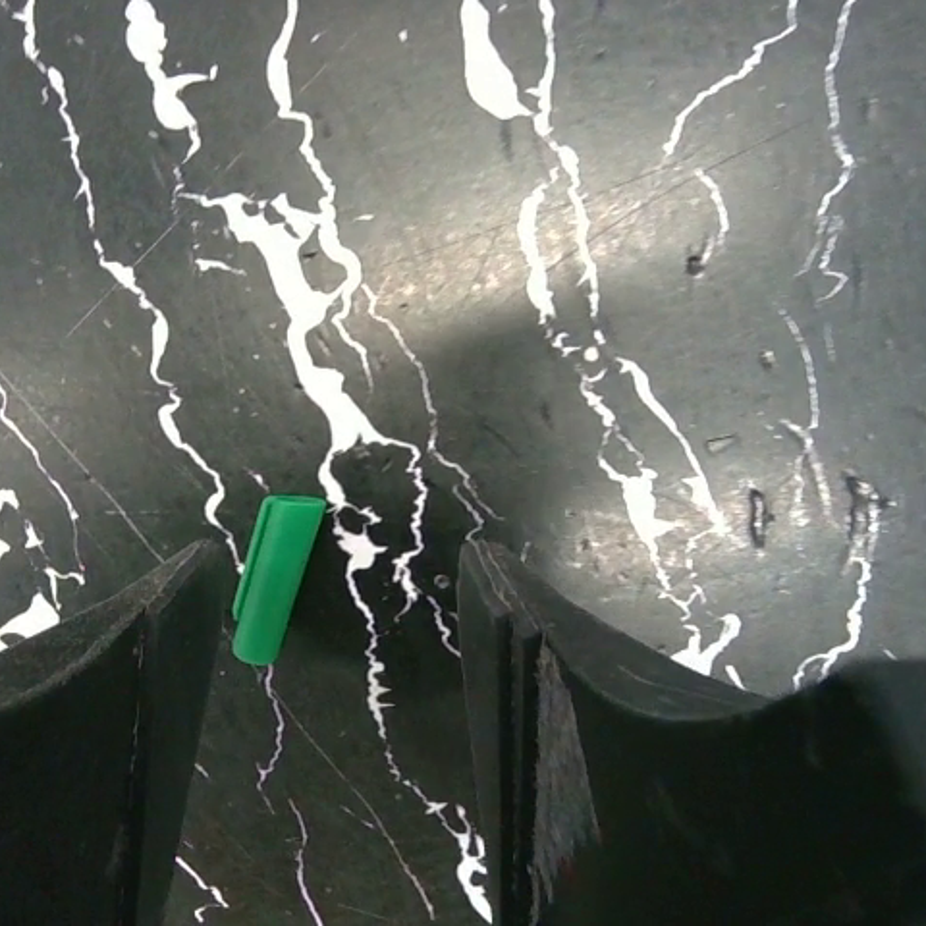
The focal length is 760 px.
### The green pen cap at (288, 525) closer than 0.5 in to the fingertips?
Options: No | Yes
No

